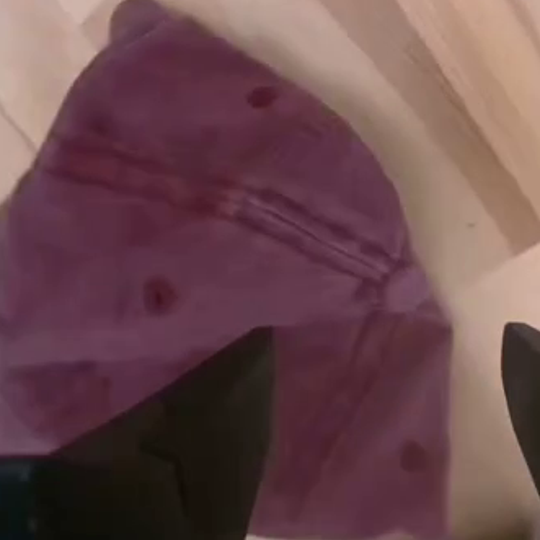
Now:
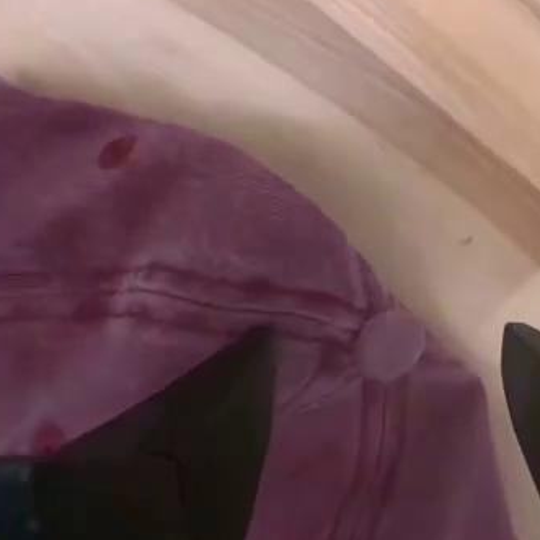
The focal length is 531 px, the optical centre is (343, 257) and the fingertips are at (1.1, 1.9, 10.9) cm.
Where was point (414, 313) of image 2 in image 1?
[419, 268]
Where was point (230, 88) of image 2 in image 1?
[334, 66]
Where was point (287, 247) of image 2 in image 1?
[370, 208]
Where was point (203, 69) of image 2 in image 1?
[318, 46]
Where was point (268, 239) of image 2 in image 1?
[360, 199]
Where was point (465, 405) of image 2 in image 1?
[438, 338]
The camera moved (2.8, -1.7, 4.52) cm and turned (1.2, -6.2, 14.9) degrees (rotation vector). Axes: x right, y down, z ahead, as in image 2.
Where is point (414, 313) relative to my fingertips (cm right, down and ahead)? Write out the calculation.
Match in image 1: (419, 268)
Lens distortion: small
With the camera's turn undone = (419, 268) rotated by (-1.2, 6.2, -14.9) degrees = (480, 251)
Shift in x = 480 - 414 = 66 px
Pixels from centre = 480 - 343 = 137 px
Depth = (focal length * move right - pixels from centre * move ahead) / shift = (531 * 2.8 - 137 * 4.52) / 66 = (1486.8 - 619.24) / 66 = 867.56 / 66 = 13.1 cm
Right of the camera = (x - centre x) * depth / focal length = (414 - 343) * 13.1 / 531 = 1.8 cm
Down from the camera = (y - centre y) * depth / focal length = (313 - 257) * 13.1 / 531 = 1.4 cm
Offset = (right, down, depth) - fingertips = (1.8, 1.4, 13.1) - (1.1, 1.9, 10.9) = (0.7, -0.5, 2.2) cm
Is that point where the fingertips would close? no
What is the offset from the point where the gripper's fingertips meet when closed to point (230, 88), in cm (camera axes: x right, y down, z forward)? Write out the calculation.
Match in image 1: (334, 66)
Lens distortion: small
With the camera's turn undone = (334, 66) rotated by (-1.2, 6.2, -14.9) degrees = (344, 80)
Shift in x = 344 - 230 = 114 px
Pixels from centre = 344 - 343 = 1 px
Depth = (focal length * move right - pixels from centre * move ahead) / shift = (531 * 2.8 - 1 * 4.52) / 114 = (1486.8 - 4.52) / 114 = 1482.28 / 114 = 13.0 cm
Right of the camera = (x - centre x) * depth / focal length = (230 - 343) * 13.0 / 531 = -2.8 cm
Down from the camera = (y - centre y) * depth / focal length = (88 - 257) * 13.0 / 531 = -4.1 cm
Offset = (right, down, depth) - fingertips = (-2.8, -4.1, 13.0) - (1.1, 1.9, 10.9) = (-3.9, -6.0, 2.1) cm
Is that point where the fingertips would close? no
